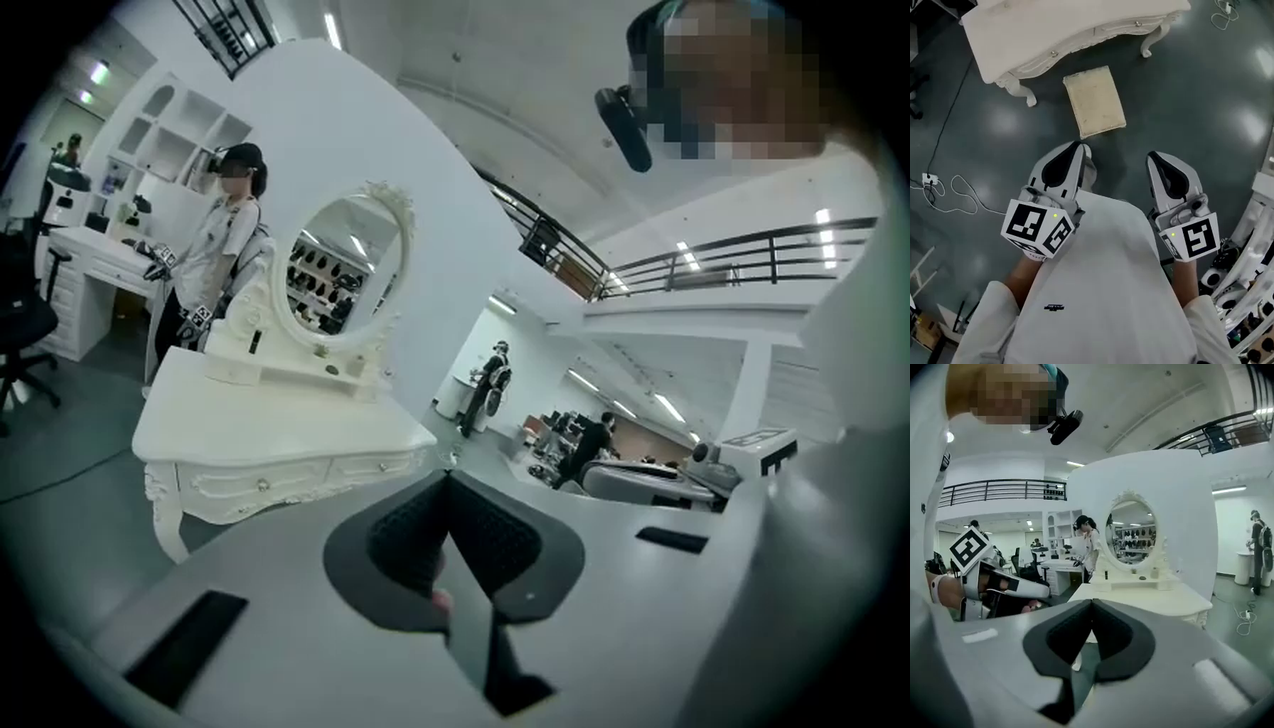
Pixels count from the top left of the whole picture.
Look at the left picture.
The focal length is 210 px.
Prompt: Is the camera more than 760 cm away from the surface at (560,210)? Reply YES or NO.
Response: NO

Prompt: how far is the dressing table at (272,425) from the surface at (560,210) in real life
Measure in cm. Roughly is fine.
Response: 638 cm

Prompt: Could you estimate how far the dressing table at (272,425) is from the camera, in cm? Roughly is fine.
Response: 45 cm

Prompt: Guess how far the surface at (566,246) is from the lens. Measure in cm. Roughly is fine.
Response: 297 cm

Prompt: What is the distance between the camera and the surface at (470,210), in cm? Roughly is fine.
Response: 108 cm

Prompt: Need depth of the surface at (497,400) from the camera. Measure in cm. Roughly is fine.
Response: 318 cm

